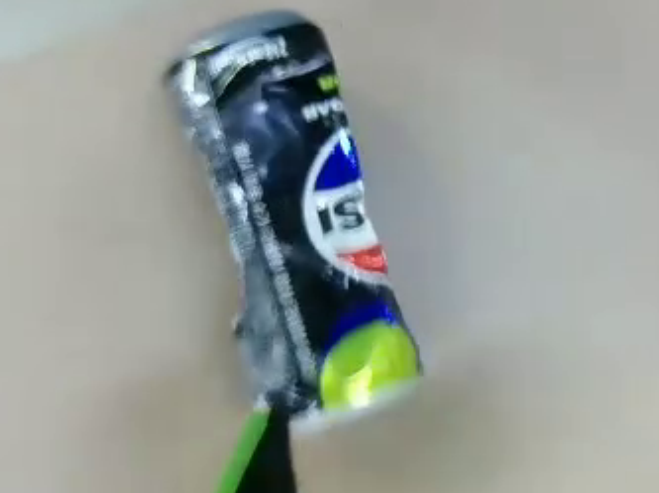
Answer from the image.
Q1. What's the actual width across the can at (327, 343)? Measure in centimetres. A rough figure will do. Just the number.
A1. 4

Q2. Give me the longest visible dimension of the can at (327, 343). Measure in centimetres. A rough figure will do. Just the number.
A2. 11

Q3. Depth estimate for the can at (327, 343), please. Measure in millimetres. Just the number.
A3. 190

